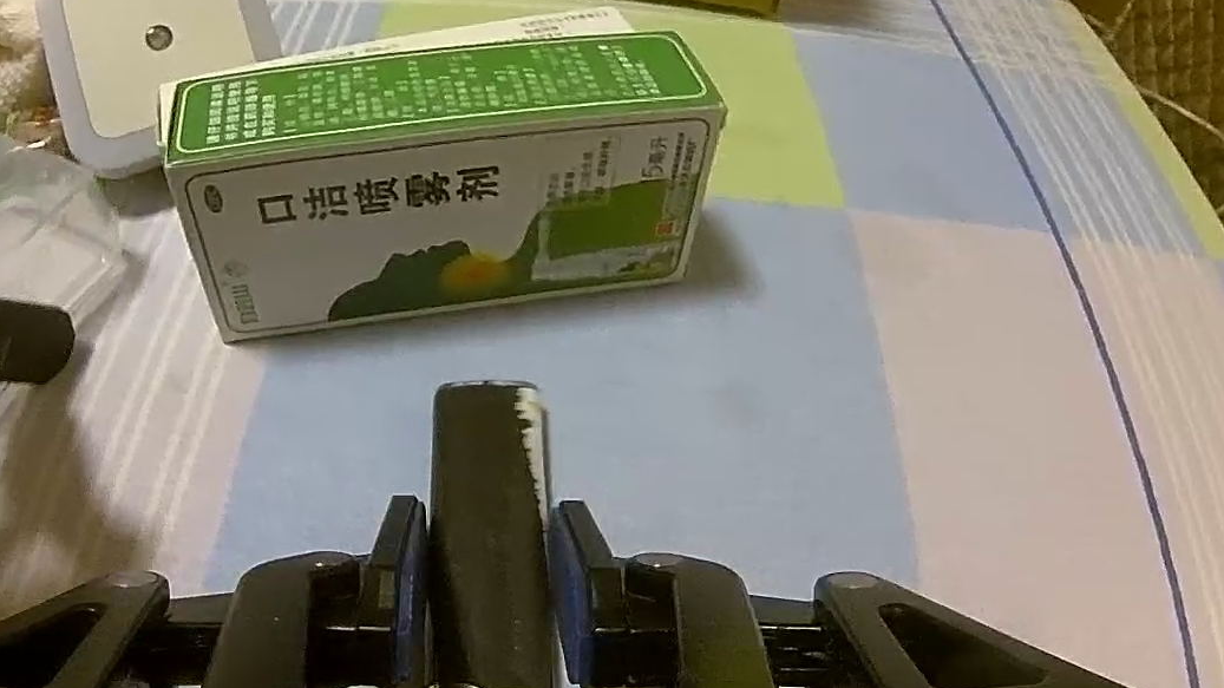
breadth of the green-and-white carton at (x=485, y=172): 0.060 metres
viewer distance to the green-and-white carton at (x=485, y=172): 0.179 metres
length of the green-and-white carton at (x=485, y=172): 0.113 metres
